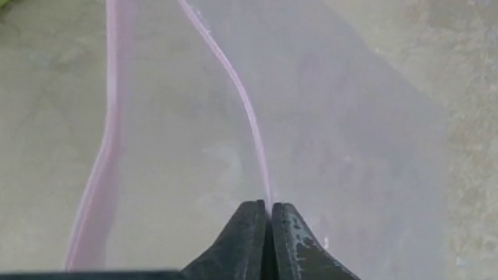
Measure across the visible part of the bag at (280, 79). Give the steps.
Actual span ≈ 23.3 cm
Edge pixels: (107, 71), (411, 86)
Span in pixels = √((411 - 107)² + (86 - 71)²) = 304 px
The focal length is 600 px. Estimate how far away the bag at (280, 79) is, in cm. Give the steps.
Depth = focal length × actual span / span in pixels = 600 × 23.3 / 304 = 46.0 cm
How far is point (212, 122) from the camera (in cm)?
43.2
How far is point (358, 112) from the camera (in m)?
0.455
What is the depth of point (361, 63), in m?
0.471
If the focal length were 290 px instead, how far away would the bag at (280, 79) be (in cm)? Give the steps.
Depth = focal length × actual span / span in pixels = 290 × 23.3 / 304 = 22.2 cm
